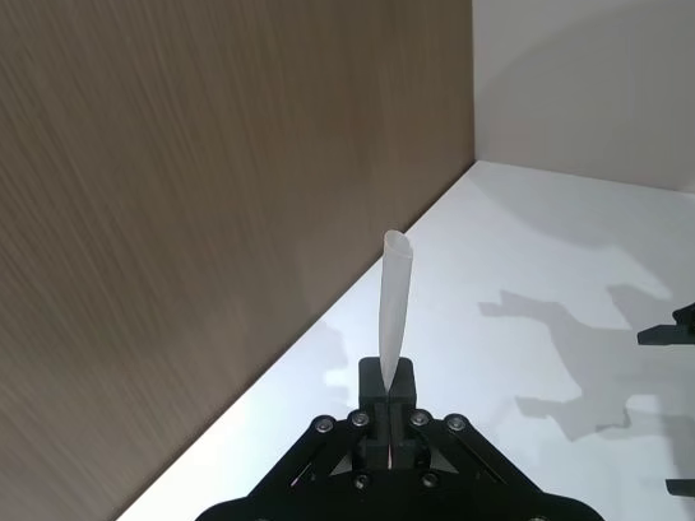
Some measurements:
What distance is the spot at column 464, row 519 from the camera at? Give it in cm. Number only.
12.7
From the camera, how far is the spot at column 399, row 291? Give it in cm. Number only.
16.5
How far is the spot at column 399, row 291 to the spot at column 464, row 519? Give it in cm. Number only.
7.0
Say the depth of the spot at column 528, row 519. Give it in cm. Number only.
12.6
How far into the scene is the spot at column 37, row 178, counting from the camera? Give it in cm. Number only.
30.5
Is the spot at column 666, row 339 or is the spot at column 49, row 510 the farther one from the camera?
spot at column 49, row 510
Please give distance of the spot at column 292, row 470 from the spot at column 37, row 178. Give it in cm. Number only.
25.7
